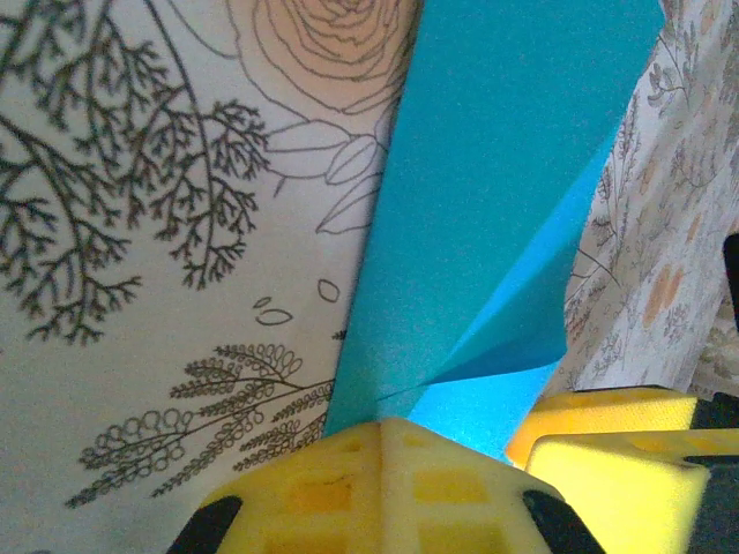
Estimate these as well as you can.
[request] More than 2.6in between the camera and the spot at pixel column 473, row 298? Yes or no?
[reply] yes
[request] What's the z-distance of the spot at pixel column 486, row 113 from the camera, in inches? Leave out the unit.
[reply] 3
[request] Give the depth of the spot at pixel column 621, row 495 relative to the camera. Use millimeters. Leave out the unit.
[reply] 106
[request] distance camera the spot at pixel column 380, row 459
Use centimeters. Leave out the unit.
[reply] 7
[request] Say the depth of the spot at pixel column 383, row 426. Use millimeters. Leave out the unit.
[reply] 87
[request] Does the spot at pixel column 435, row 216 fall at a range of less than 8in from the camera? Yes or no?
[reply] yes
